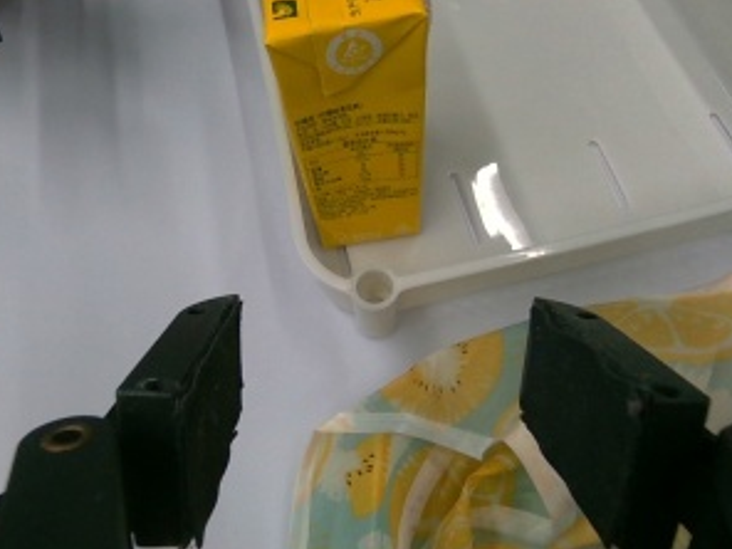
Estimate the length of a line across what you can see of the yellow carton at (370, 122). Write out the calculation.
Real size ≈ 4.0 cm
Opposite edges: (288, 122), (421, 122)
Apparent size = 421 − 288 = 133 px
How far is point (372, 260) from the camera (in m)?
0.224
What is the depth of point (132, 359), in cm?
22.2
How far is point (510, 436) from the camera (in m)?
0.128
